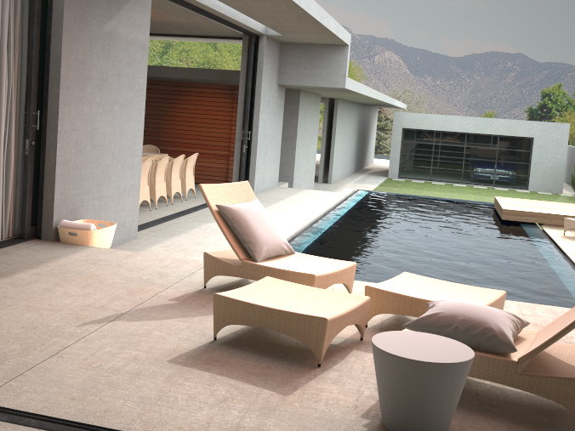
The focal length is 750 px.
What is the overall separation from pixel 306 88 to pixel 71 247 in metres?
12.0

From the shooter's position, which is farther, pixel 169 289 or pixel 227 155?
pixel 227 155

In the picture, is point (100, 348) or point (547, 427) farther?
point (100, 348)

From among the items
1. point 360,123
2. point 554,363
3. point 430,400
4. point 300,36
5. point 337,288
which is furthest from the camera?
point 360,123

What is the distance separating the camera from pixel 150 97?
21.9m

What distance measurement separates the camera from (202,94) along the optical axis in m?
20.0

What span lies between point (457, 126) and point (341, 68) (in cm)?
1602

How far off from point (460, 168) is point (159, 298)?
27.2 m

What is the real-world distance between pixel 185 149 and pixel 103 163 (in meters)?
12.1

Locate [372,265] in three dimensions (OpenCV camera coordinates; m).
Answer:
(1.00, 0.59, 9.13)

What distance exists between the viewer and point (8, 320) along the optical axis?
4.71m

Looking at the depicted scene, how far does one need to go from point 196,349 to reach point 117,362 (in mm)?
524

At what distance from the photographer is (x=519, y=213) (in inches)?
563

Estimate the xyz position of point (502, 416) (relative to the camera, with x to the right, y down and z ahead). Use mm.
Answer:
(1073, 1009, 3932)

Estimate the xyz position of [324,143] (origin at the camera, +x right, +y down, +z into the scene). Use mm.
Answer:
(1280, -2529, 26286)

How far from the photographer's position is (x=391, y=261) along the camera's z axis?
951 centimetres

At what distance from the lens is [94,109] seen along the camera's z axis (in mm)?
7957

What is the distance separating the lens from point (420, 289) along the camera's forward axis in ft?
17.8

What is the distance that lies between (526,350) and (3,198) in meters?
5.03

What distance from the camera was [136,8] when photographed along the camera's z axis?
8.72 meters

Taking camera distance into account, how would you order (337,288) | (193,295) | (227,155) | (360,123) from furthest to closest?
(360,123), (227,155), (337,288), (193,295)

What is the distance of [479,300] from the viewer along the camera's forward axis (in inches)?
206

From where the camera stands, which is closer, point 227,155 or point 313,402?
point 313,402
